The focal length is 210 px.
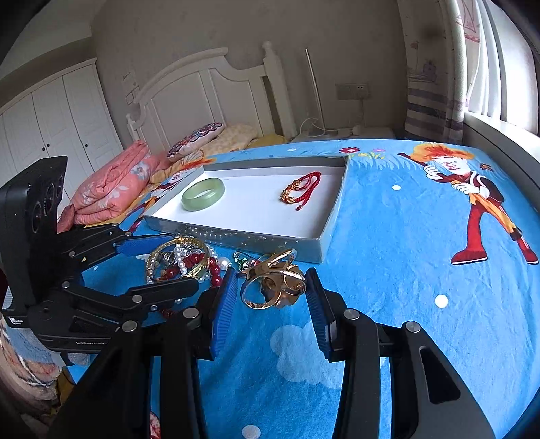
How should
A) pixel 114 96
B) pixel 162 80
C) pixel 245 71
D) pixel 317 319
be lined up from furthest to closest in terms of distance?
pixel 114 96, pixel 162 80, pixel 245 71, pixel 317 319

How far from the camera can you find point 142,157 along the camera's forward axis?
111.2cm

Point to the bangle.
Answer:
[182,251]

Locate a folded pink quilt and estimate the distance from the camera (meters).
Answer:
(112,186), 0.893 meters

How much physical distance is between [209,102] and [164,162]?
0.486 m

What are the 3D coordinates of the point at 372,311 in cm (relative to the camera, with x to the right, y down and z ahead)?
(7.7, 6.8, 13.3)

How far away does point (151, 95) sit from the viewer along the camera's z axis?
1245mm

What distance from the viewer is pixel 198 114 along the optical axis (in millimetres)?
1242

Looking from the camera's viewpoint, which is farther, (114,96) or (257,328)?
(114,96)

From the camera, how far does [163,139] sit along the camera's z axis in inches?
59.01

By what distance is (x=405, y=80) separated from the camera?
2.310ft

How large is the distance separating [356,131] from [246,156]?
2.123 ft

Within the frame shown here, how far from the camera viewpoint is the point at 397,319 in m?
0.120

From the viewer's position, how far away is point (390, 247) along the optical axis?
173 millimetres

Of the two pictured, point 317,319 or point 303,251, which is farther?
point 303,251

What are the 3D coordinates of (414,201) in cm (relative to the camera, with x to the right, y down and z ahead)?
(17.6, -2.2, 21.1)

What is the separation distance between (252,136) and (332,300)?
116.3cm

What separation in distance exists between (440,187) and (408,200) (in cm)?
7.0

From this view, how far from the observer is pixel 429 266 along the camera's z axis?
142 mm
